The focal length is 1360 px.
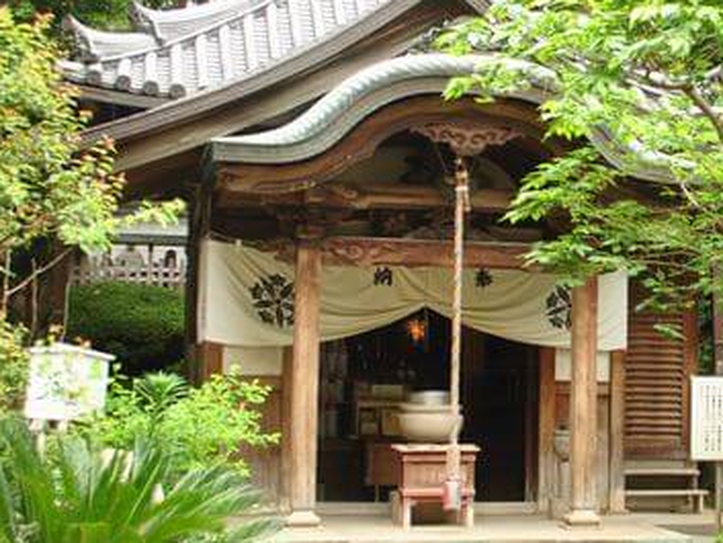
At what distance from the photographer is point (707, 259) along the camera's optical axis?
8.88 m

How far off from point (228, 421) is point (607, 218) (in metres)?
2.97

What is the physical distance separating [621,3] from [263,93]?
6567 millimetres

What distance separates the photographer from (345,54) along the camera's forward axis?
45.8 feet

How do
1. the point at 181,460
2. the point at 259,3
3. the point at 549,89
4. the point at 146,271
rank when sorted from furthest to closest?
the point at 146,271 → the point at 259,3 → the point at 549,89 → the point at 181,460

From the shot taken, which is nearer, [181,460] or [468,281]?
[181,460]

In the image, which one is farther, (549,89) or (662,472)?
(662,472)

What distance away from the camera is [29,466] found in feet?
22.0

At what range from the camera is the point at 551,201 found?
957 centimetres

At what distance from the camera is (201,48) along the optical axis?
51.8 ft

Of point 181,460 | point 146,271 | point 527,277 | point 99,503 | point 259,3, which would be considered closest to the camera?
point 99,503

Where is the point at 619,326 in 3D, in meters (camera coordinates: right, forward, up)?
(2.73, 14.30, -0.59)

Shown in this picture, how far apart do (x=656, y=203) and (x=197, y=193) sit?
16.7 feet

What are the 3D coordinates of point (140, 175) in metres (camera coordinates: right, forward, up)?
(-2.28, 14.30, 1.00)

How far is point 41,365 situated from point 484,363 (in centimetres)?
923

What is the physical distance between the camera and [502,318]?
553 inches

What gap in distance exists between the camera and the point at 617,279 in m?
14.2

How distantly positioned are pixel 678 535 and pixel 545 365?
8.45ft

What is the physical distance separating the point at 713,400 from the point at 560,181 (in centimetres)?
316

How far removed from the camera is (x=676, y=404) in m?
15.4

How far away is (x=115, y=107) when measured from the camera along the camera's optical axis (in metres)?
15.5

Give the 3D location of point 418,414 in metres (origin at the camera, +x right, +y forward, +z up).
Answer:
(0.55, 13.08, -1.37)

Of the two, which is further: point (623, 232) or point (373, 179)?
point (373, 179)
